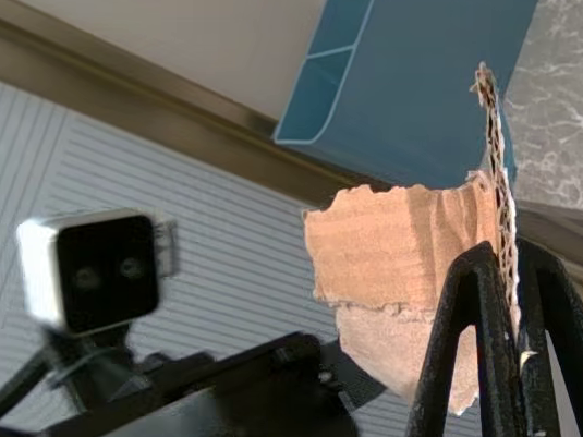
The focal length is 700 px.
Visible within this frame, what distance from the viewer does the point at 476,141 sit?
0.698 metres

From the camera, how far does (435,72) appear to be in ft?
2.191

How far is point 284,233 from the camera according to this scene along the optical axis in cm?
89.0

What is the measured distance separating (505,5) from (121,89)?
39.7cm

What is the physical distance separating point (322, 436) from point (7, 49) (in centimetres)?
60.4

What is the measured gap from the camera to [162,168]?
82.9 cm

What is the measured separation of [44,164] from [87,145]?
0.046 meters

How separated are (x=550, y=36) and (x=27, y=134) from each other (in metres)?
0.529

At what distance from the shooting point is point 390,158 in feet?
2.156

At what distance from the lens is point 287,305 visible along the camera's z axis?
90.4cm

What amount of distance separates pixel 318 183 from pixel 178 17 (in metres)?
0.248

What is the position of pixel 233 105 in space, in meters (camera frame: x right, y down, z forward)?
(-0.058, -0.119, 0.802)

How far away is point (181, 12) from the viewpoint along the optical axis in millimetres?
746

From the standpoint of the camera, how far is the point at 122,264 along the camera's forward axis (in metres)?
0.286

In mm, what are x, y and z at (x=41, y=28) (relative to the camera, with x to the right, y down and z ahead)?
(-224, -172, 736)

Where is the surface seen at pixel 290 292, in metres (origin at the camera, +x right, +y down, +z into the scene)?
(0.000, 0.094, 0.904)

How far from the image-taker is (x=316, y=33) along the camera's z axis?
0.744m
